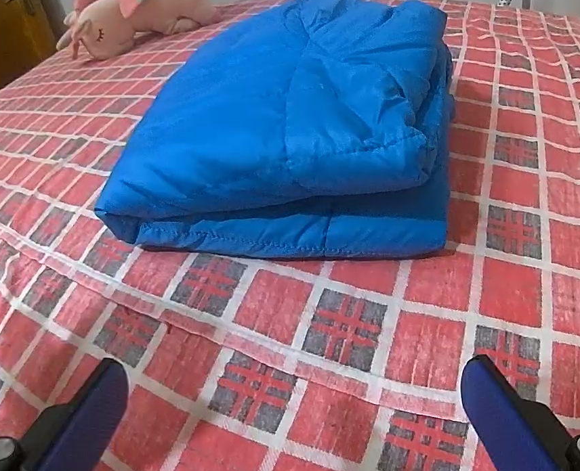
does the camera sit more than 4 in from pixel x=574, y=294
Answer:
yes
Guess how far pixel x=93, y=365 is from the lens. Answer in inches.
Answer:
about 9.2 in
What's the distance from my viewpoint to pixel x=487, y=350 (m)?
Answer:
about 0.203 m
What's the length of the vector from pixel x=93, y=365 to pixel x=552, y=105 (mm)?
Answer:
about 474 mm
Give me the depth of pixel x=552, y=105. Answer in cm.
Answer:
about 36.1 cm
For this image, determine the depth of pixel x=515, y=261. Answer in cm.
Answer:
about 24.1 cm
